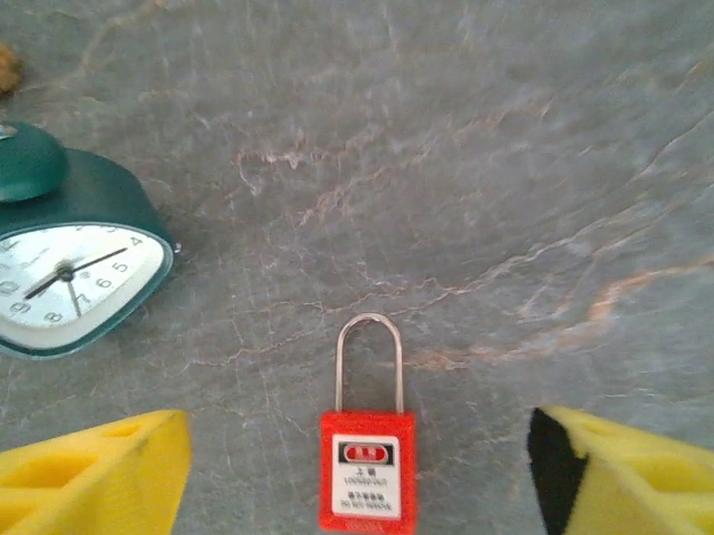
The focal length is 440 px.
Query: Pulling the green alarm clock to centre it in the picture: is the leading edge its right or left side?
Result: right
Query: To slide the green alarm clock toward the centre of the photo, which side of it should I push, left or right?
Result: left
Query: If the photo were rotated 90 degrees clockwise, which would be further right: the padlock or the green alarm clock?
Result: the green alarm clock
